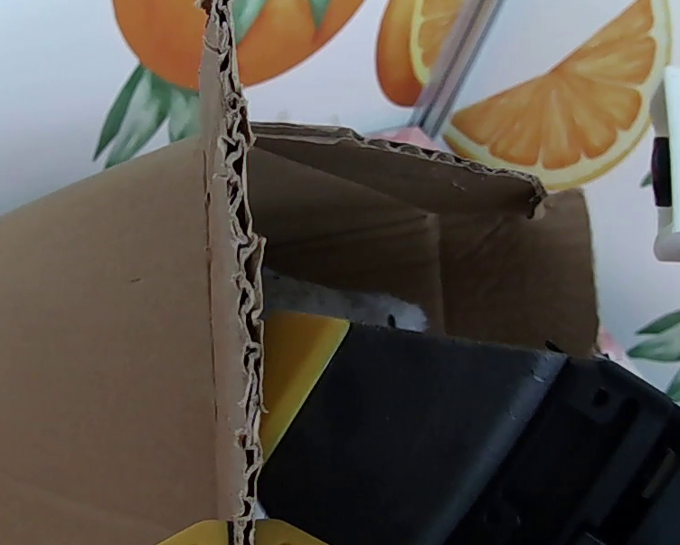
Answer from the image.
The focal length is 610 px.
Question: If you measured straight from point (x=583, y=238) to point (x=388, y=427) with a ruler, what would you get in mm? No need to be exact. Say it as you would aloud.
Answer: One hundred forty-one millimetres

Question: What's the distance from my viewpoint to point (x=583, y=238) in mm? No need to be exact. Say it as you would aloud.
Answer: Two hundred seven millimetres

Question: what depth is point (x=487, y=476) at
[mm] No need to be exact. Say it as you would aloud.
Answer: Ninety-one millimetres

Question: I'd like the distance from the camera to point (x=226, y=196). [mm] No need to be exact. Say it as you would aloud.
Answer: Seventy-five millimetres

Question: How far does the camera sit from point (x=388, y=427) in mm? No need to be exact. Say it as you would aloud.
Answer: Ninety-seven millimetres

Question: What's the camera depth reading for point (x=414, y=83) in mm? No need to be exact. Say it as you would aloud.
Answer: Seven hundred seventeen millimetres

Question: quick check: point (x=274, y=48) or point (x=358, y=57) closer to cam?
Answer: Point (x=274, y=48)

